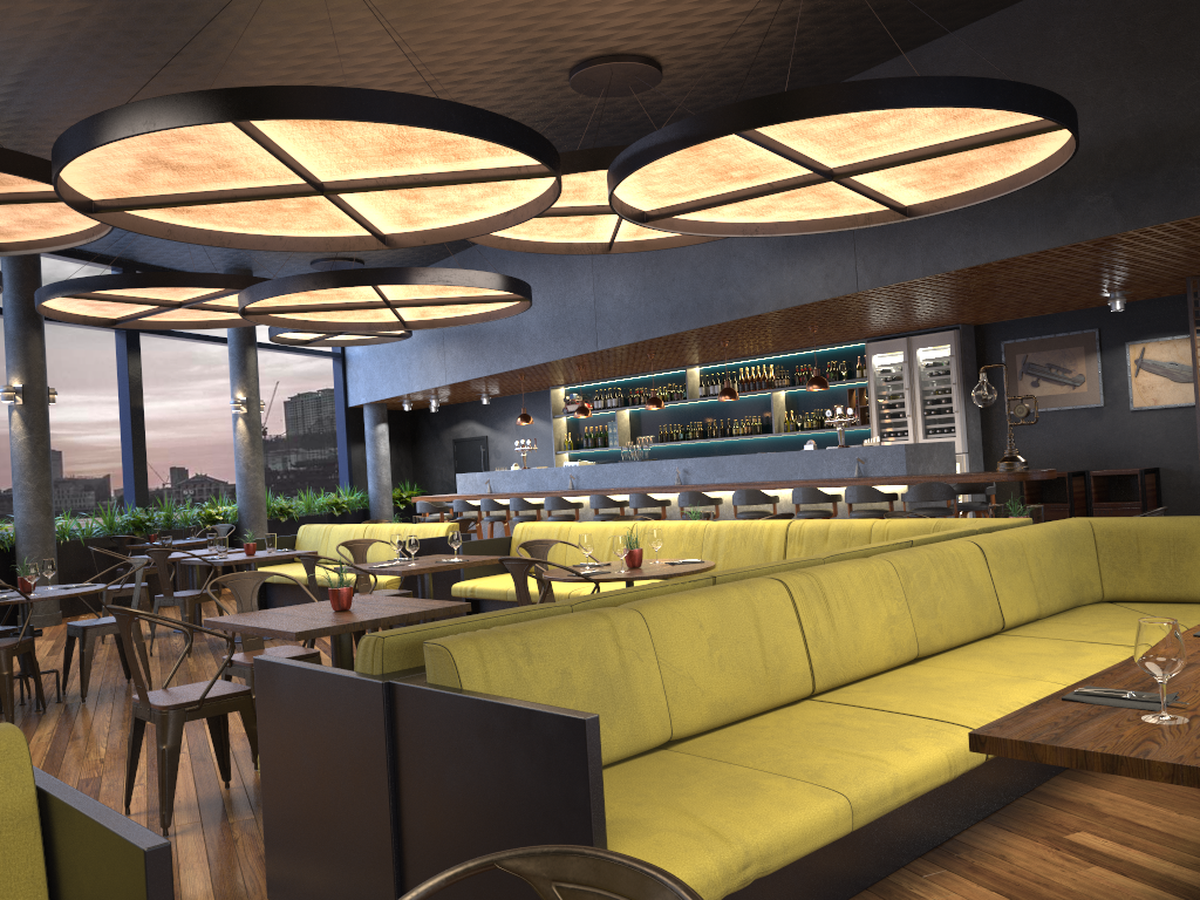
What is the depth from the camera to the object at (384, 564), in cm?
723.8
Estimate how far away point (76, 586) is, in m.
7.13
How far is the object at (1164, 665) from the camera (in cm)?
213.9
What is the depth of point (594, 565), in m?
6.31
